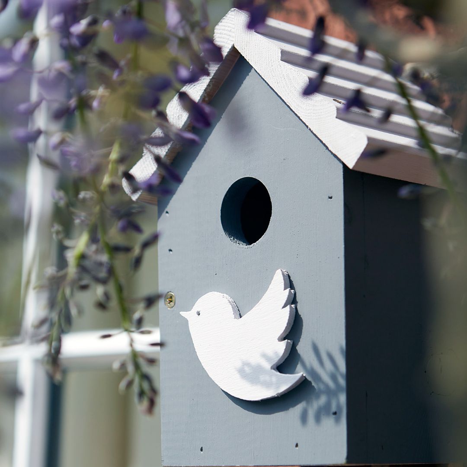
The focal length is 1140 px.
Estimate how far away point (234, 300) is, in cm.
52.9
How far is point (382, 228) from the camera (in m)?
0.503
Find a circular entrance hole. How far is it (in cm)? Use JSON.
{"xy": [246, 211], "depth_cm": 58.3}
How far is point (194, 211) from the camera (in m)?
0.557
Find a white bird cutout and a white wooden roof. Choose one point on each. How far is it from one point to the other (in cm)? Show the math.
White bird cutout: pixel (245, 340), depth: about 51.5 cm
White wooden roof: pixel (324, 104), depth: about 49.3 cm
Offset in the image plane: about 11.0 cm
Depth offset = 51.5 - 49.3 = 2.2 cm
Straight-line distance = sqrt(offset in the image plane^2 + depth offset^2) = sqrt(11.0^2 + 2.2^2) = 11.2 cm
